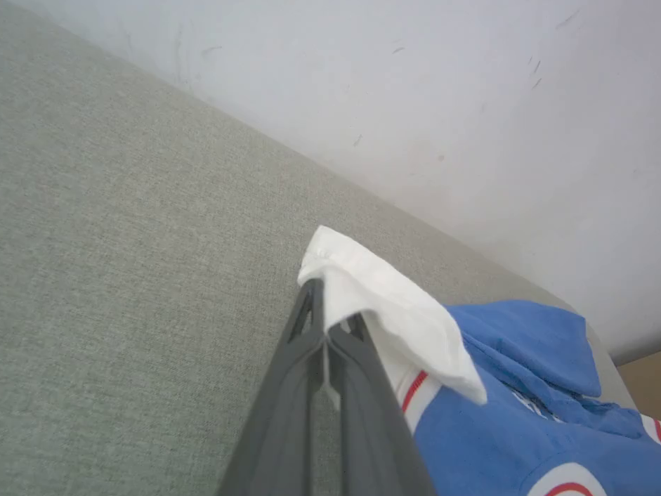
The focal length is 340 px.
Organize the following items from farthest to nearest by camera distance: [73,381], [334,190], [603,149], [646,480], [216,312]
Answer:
[603,149] → [334,190] → [646,480] → [216,312] → [73,381]

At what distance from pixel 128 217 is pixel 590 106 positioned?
1.910 feet

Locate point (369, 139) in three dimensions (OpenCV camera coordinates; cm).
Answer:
(6.0, -16.4, 52.7)

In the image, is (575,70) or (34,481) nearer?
(34,481)

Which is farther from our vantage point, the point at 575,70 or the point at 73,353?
the point at 575,70

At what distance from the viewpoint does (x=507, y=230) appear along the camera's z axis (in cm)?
64.5

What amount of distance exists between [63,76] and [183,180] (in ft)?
0.423

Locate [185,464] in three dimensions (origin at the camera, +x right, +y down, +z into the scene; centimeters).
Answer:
(-6.8, 10.1, 15.7)

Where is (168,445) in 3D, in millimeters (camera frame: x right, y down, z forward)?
(-76, 93, 158)

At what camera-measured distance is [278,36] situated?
1.423ft

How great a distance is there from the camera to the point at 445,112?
0.491 meters

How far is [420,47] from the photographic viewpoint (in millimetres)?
433

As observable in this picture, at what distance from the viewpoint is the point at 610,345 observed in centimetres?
94.8

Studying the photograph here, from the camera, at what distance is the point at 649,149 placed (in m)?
0.514

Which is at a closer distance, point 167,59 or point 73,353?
point 73,353

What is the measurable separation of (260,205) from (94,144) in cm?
12.2

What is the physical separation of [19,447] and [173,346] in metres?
0.072

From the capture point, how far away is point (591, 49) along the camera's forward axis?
42.1 centimetres

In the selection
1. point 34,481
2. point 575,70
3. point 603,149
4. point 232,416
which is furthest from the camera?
point 603,149

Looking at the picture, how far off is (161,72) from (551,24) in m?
0.497

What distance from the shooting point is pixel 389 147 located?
1.757 ft

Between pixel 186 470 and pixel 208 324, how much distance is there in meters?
0.074

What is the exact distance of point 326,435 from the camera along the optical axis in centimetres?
19.4
